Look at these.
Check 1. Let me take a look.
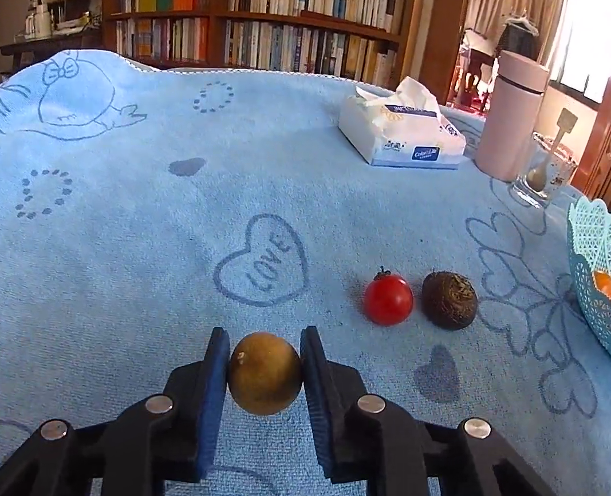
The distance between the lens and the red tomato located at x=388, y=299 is 192 mm.
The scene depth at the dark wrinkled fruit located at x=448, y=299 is 200 mm.
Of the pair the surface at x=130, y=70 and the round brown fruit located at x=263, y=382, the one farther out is the surface at x=130, y=70.
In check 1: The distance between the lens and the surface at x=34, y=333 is 145 mm.
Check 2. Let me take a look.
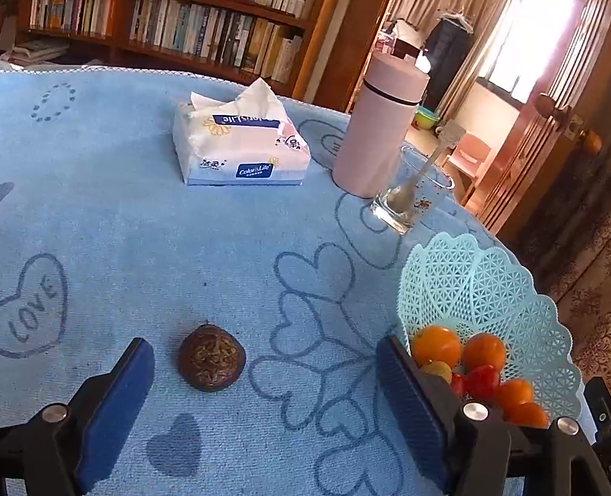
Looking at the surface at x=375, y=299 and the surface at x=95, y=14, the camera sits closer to the surface at x=375, y=299.
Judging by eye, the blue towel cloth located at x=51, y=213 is 220 mm from the camera.
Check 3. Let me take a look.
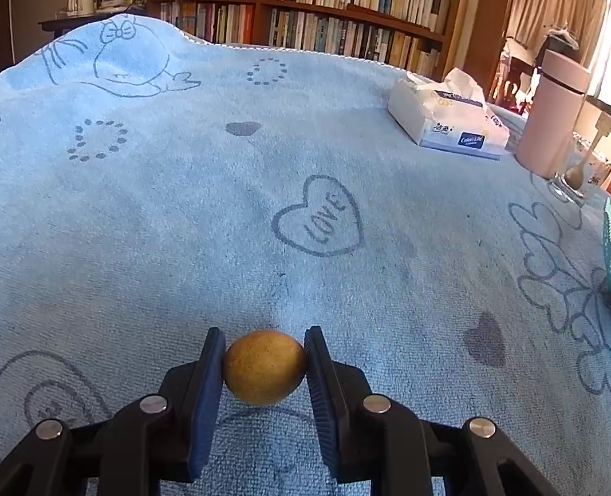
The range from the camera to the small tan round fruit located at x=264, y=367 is 105 mm.
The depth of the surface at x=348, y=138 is 311 mm.
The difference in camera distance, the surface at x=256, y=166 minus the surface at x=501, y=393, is 99 mm.
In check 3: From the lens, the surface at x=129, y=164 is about 225 mm away.
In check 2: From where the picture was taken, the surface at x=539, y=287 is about 915 mm away.
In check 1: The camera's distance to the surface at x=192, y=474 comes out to 60 mm.
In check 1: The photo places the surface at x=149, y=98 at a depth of 382 mm.
